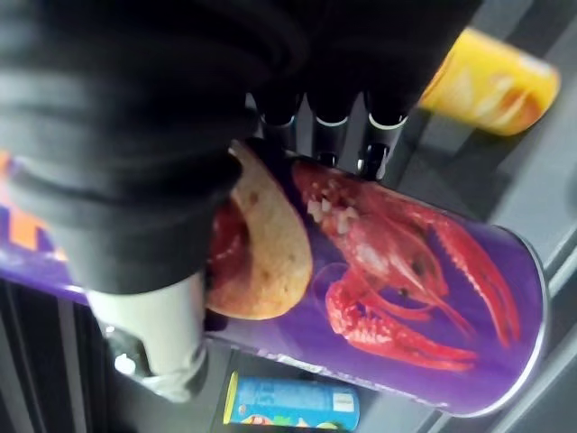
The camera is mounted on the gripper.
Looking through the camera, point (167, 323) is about 6.7 centimetres away.
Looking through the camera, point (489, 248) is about 9.7 centimetres away.
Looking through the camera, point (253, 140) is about 9.8 centimetres away.
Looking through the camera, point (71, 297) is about 9.1 centimetres away.
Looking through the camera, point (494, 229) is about 10.4 centimetres away.
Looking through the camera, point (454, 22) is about 6.2 centimetres away.
